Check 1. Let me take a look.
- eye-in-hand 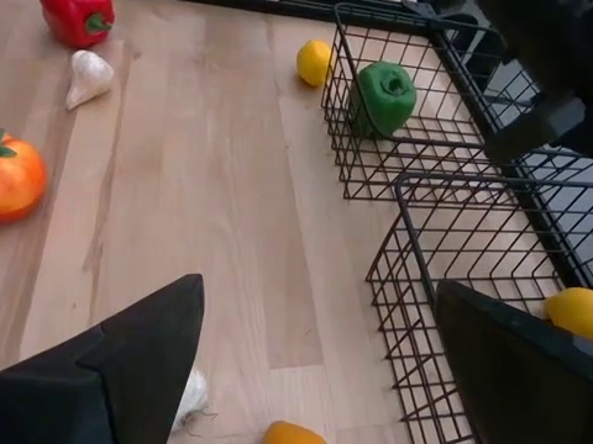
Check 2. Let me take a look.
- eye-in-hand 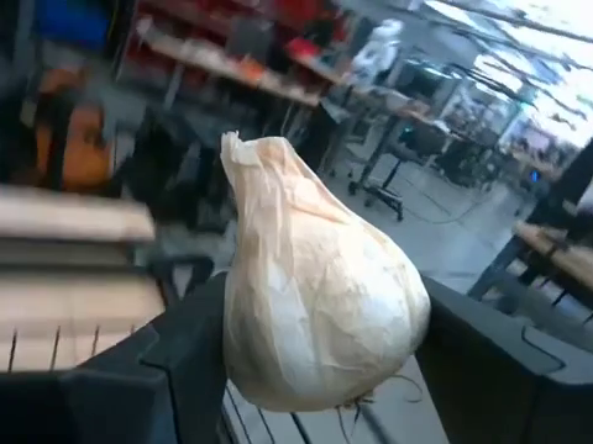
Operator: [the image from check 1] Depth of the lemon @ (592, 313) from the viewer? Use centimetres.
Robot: The camera sees the lemon @ (592, 313) at a depth of 37.9 cm.
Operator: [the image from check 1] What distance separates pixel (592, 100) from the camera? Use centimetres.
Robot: The z-distance from the camera to pixel (592, 100) is 26.7 cm.
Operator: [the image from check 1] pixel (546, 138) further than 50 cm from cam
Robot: no
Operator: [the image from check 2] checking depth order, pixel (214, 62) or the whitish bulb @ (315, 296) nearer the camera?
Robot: Measured from the camera, the closer of pixel (214, 62) and the whitish bulb @ (315, 296) is the whitish bulb @ (315, 296).
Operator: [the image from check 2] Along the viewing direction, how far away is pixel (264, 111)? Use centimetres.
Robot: The z-distance from the camera to pixel (264, 111) is 382.3 cm.
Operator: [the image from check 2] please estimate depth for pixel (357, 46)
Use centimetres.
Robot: The distance from the camera to pixel (357, 46) comes out to 401.5 cm.
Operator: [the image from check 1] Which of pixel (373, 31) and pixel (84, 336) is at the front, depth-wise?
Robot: Depth-wise, of pixel (373, 31) and pixel (84, 336), the nearer is pixel (84, 336).
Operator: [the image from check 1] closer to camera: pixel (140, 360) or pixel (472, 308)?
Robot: Depth-wise, of pixel (140, 360) and pixel (472, 308), the nearer is pixel (140, 360).
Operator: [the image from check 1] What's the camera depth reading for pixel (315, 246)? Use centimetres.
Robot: From where the picture was taken, pixel (315, 246) is about 40.6 cm away.
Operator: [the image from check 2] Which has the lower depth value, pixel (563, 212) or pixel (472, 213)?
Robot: Between pixel (472, 213) and pixel (563, 212), the nearer to the camera turns out to be pixel (563, 212).
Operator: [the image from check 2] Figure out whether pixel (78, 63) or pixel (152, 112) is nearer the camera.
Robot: Of pixel (152, 112) and pixel (78, 63), the lower depth value goes to pixel (152, 112).
